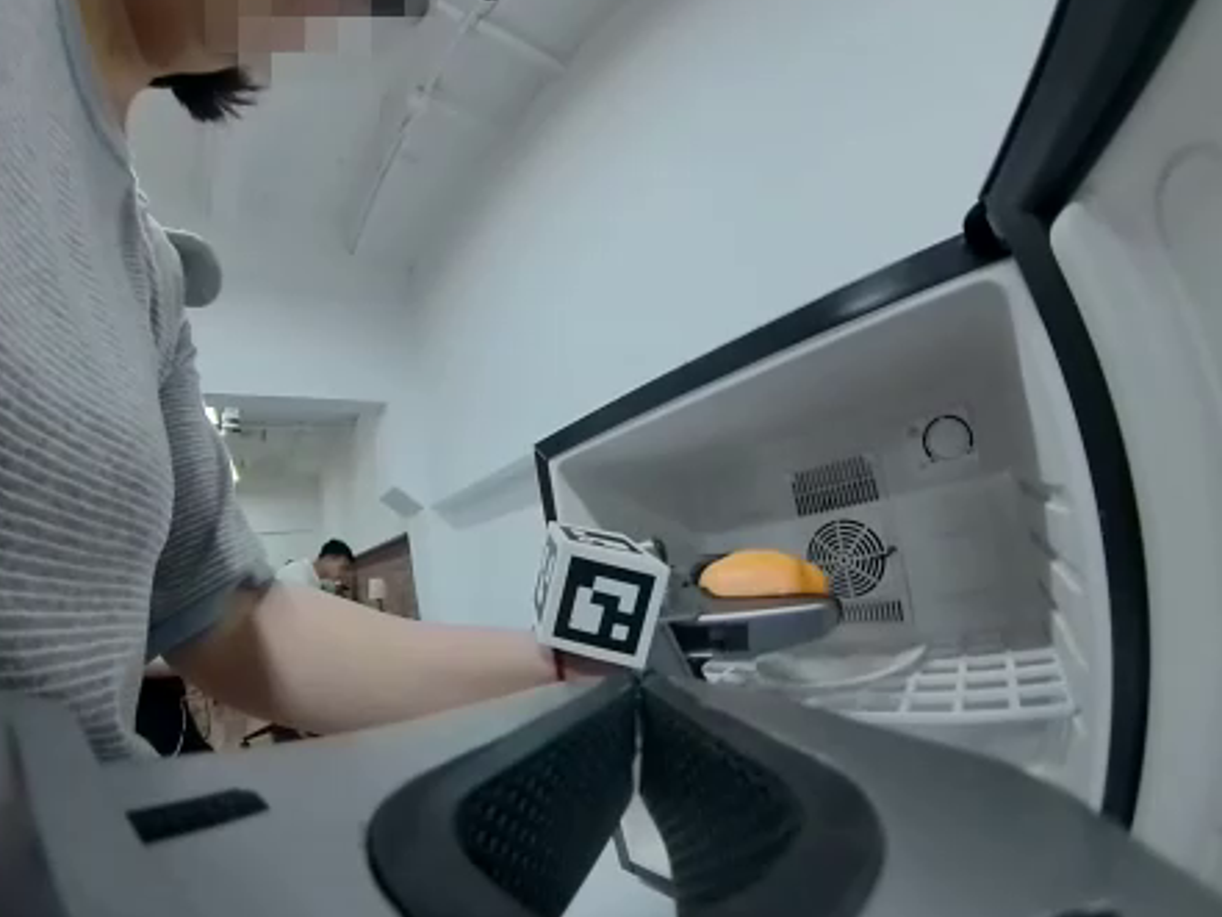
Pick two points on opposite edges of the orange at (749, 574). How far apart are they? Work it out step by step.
Actual span ≈ 8.7 cm
Opposite edges: (699, 574), (824, 574)
Span in pixels = 824 − 699 = 125 px
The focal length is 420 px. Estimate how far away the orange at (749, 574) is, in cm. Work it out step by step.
Distance = focal length × actual span ÷ span in pixels = 420 × 8.7 ÷ 125 = 29.2 cm
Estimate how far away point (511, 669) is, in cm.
24.8
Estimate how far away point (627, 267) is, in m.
1.149
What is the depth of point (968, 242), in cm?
15.9
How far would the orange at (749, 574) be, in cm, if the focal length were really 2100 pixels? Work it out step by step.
Distance = focal length × actual span ÷ span in pixels = 2100 × 8.7 ÷ 125 = 146.2 cm
